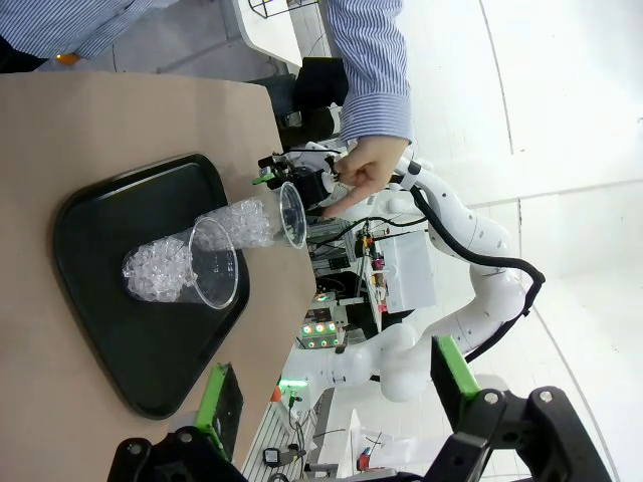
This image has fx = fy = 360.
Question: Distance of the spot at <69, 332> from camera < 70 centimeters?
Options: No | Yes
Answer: Yes

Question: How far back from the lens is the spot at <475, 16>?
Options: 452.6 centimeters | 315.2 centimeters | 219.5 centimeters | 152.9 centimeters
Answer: 315.2 centimeters

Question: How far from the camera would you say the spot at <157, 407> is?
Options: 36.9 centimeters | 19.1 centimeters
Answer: 36.9 centimeters

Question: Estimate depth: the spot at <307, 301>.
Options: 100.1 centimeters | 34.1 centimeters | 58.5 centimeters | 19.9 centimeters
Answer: 100.1 centimeters

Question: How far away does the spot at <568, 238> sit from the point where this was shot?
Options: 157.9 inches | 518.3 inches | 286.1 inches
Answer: 157.9 inches

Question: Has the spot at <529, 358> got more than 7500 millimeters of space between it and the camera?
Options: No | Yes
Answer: No

